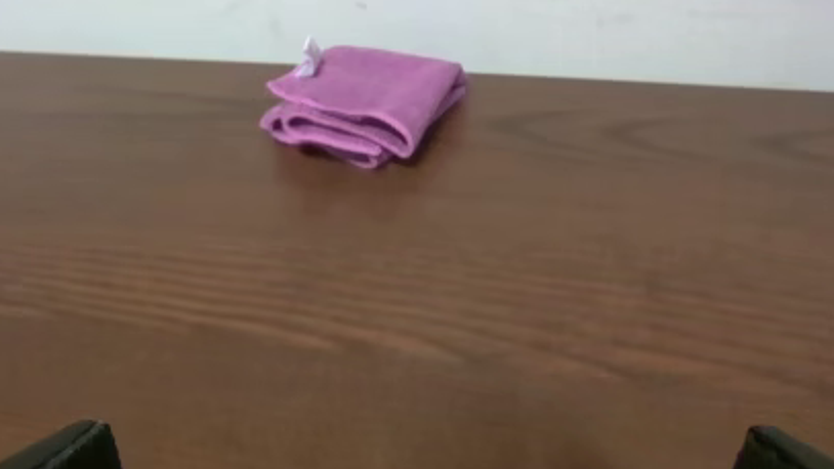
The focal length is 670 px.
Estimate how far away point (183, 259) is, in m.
0.391
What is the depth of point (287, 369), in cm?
32.0
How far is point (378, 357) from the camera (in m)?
0.326
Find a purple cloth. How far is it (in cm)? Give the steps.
Location: (359, 109)
Opposite edges: (272, 91), (436, 119)
Apparent size = √((436 - 272)² + (119 - 91)²) = 166 px
Real size ≈ 11.8 cm
Depth = focal length · real size / apparent size = 670 · 11.8 / 166 = 47.6 cm
